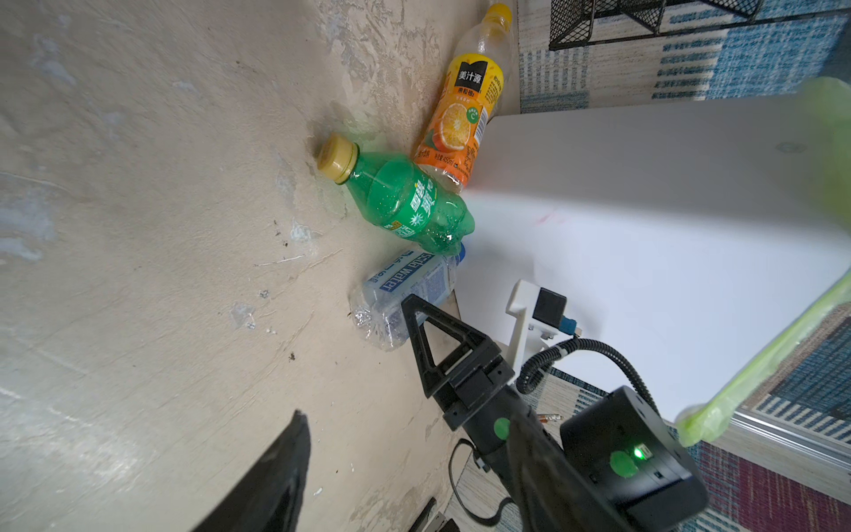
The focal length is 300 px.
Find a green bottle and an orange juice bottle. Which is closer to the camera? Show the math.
Green bottle: pixel (400, 200), depth ≈ 23.7 cm
Orange juice bottle: pixel (474, 84), depth ≈ 30.0 cm
Comparison: 23.7 < 30.0
Closer to the camera: green bottle
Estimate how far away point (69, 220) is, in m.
0.139
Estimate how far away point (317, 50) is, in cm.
21.6
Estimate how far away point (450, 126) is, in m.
0.291
